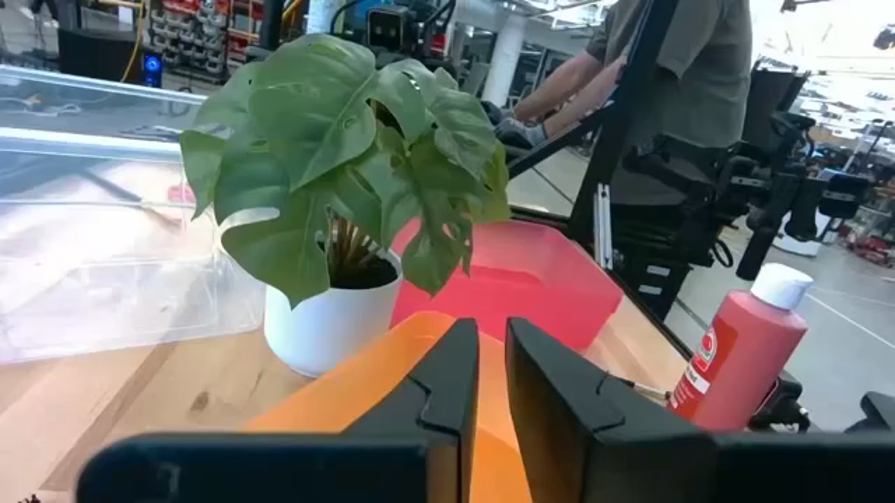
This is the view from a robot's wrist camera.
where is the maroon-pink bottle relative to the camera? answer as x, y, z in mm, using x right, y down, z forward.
(197, 48, 290)
